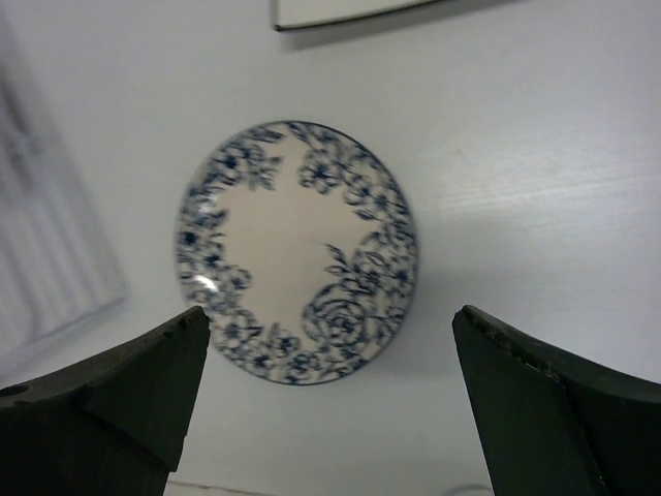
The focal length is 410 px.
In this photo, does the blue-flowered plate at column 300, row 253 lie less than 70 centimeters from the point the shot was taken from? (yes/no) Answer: yes
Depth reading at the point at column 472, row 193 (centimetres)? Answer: 29.8 centimeters
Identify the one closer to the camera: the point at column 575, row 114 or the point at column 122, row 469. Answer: the point at column 122, row 469
